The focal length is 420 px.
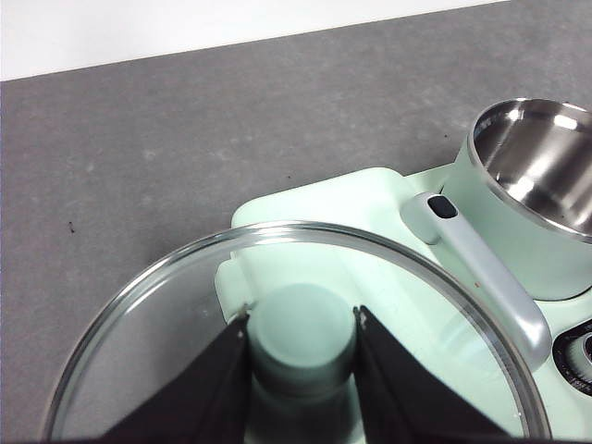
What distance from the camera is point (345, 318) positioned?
10.8 cm

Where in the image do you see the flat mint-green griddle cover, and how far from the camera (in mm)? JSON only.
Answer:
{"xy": [314, 207], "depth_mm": 350}

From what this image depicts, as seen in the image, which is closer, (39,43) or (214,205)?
(214,205)

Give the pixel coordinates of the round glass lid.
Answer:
[140,324]

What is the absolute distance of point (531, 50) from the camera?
70.5 centimetres

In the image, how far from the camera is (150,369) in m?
0.153

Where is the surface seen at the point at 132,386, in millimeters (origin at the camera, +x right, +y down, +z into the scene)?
(-59, 57, 147)

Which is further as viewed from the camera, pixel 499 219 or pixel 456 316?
pixel 499 219

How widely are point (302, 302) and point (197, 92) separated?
1.700 ft

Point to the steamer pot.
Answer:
(526, 198)

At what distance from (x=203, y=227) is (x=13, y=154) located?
0.240 metres

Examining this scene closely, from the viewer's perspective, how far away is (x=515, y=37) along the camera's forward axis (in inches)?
28.66

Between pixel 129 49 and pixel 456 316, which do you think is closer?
pixel 456 316

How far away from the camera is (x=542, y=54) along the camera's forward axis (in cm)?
70.0

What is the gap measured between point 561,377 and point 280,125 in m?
0.399

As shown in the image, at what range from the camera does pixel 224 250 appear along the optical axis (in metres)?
0.173

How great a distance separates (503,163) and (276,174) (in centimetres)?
23.9

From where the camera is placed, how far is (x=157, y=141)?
506mm

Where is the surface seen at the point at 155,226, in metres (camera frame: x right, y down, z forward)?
(-0.150, 0.004, 0.430)

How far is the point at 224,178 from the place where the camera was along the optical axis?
47.9cm
